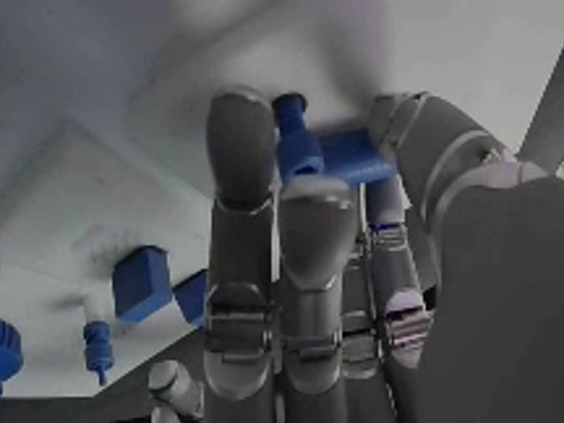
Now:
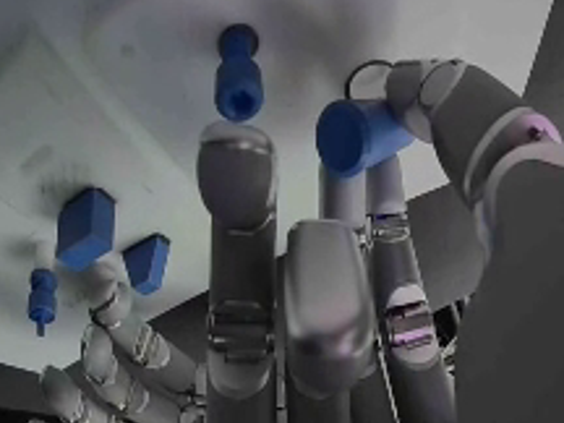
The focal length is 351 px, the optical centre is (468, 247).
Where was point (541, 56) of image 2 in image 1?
[562, 62]
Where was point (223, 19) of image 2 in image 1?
[270, 91]
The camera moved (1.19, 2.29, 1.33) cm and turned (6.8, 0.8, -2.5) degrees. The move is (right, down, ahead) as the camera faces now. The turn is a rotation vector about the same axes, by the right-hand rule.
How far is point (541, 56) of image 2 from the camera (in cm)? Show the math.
In image 1: (562, 62)
Lens distortion: too large to triangulate
Estimated depth ≈ 17.1 cm
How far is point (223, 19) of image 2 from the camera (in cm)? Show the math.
In image 1: (270, 91)
Lens distortion: too large to triangulate
Estimated depth ≈ 7.4 cm
